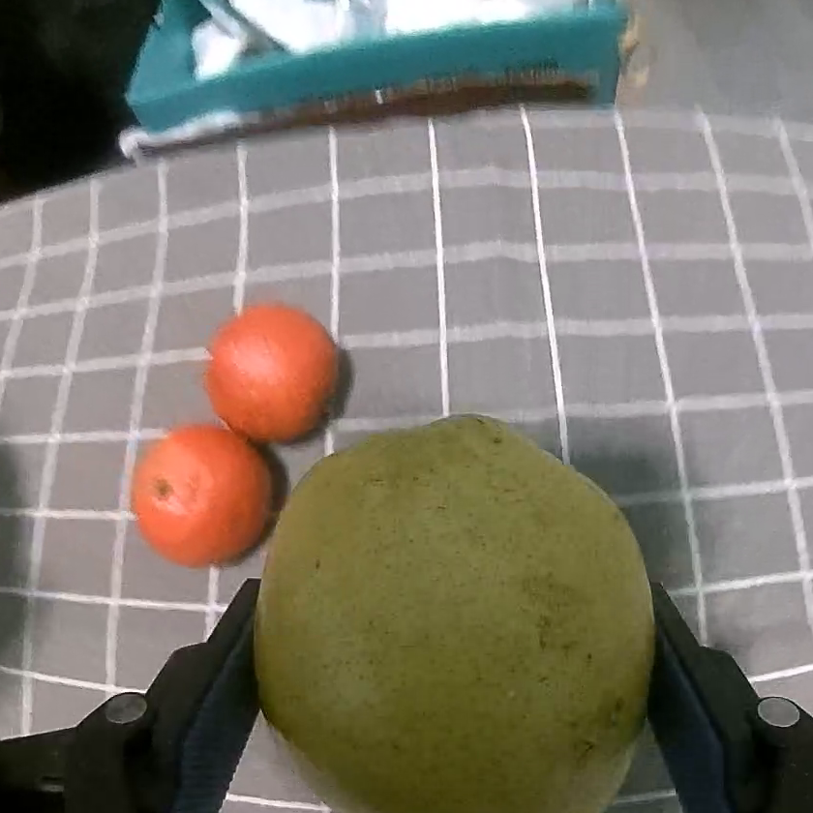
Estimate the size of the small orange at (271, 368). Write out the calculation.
Physical span ≈ 4.4 cm
Endpoints: (250, 438), (290, 306)
Apparent span = sqrt((290 - 250)^2 + (438 - 306)^2) = 138 px
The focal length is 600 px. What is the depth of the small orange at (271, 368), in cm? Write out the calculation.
Depth = focal length * physical span / apparent span = 600 * 4.4 / 138 = 19.1 cm
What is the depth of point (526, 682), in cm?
7.9
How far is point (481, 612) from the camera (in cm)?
8.2
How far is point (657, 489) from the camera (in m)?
0.19
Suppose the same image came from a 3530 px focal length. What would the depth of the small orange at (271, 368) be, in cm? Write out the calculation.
Depth = focal length * physical span / apparent span = 3530 * 4.4 / 138 = 112.6 cm
